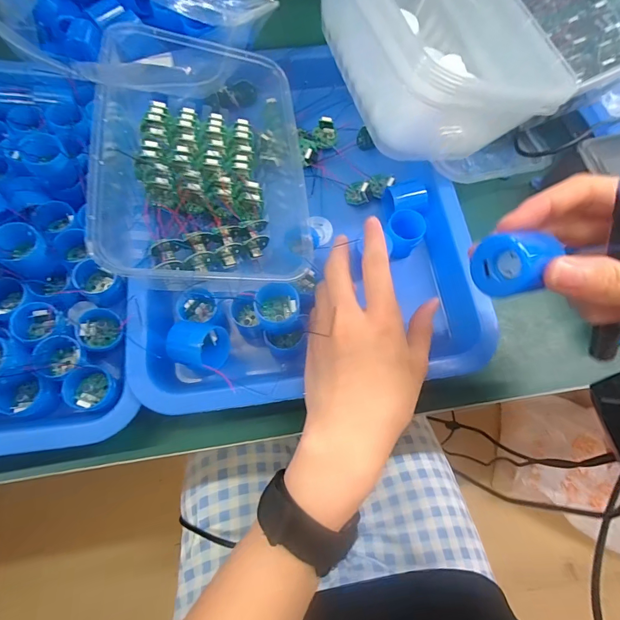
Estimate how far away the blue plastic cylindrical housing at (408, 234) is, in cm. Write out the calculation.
Endpoints: (405, 209), (405, 258)
Physical span: about 4.1 cm
Span in the image = 258 - 209 = 49 px
Focal length: about 370 px
Depth = focal length * physical span / span in the image = 370 * 4.1 / 49 = 31.0 cm
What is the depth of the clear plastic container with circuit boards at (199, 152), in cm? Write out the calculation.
Endpoints: (194, 38), (194, 281)
Physical span: about 19.8 cm
Span in the image = 281 - 38 = 243 px
Depth = focal length * physical span / span in the image = 370 * 19.8 / 243 = 30.1 cm
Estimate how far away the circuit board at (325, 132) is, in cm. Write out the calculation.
Endpoints: (324, 116), (324, 149)
Physical span: about 3.1 cm
Span in the image = 149 - 116 = 33 px
Depth = focal length * physical span / span in the image = 370 * 3.1 / 33 = 34.8 cm
